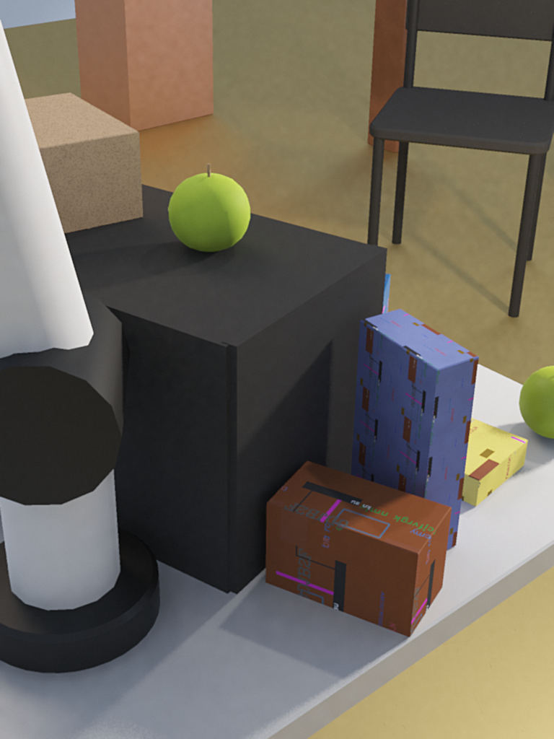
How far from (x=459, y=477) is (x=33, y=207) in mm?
392

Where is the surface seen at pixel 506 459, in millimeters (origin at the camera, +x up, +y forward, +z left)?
(-77, 940, -197)

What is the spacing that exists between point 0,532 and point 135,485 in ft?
0.434

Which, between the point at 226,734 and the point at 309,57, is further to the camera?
the point at 309,57

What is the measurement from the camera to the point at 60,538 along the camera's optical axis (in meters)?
0.724

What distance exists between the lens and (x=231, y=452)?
30.02 inches

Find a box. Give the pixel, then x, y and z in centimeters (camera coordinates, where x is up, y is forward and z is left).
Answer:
[357,546], at (-12.4, 77.1, -5.6)

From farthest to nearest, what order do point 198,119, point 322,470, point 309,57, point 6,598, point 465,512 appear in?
point 309,57 > point 198,119 > point 465,512 > point 322,470 > point 6,598

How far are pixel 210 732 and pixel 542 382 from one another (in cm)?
45.9

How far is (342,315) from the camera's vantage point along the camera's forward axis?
2.736 feet

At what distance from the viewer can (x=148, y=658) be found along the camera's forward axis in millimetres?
762

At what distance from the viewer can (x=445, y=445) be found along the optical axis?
81.4 centimetres

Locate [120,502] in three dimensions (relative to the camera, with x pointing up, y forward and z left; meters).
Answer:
(-0.103, 0.852, 0.122)

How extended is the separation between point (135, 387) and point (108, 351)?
8.7 centimetres

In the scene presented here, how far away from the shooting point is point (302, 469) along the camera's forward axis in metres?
0.833

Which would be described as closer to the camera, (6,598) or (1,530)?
(6,598)

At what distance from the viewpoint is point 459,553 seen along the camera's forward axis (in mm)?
868

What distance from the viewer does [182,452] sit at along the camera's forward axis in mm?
786
